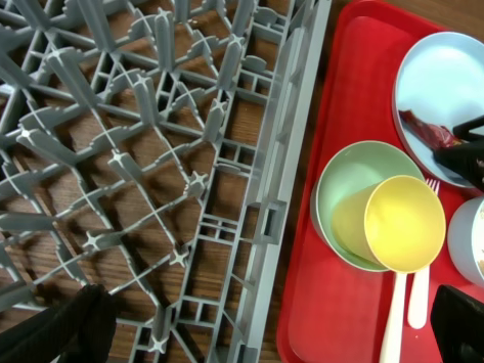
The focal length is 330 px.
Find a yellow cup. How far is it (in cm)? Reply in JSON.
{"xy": [388, 219], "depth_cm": 32.2}
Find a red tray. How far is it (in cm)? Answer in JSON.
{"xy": [338, 296], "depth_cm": 33.3}
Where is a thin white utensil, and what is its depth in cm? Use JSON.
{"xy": [418, 310], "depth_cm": 34.6}
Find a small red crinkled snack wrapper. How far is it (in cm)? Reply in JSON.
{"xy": [435, 134], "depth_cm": 37.1}
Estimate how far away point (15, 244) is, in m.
0.261
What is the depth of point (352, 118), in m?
0.361
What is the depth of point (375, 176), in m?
0.340
